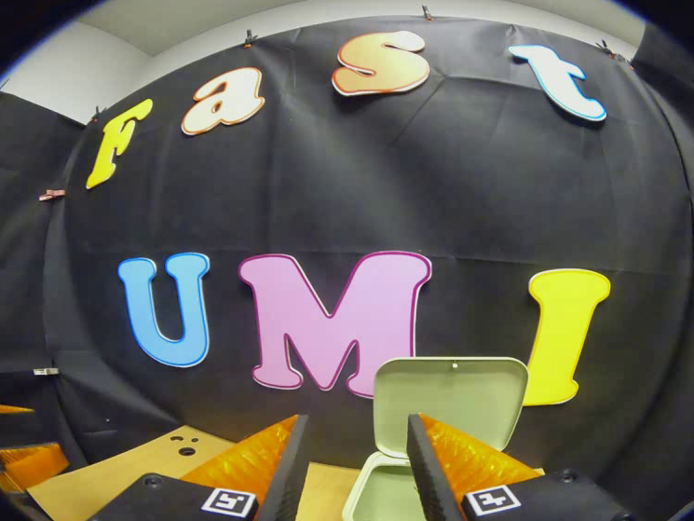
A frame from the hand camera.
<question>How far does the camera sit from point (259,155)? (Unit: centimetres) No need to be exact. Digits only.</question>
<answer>53</answer>
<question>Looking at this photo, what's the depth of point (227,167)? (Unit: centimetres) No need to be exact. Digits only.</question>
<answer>54</answer>
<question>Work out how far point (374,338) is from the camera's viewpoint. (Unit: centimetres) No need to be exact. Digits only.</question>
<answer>48</answer>
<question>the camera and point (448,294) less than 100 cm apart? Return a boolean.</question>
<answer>true</answer>
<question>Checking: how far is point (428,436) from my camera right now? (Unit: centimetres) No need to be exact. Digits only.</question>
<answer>11</answer>
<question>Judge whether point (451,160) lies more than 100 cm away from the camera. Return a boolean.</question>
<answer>false</answer>
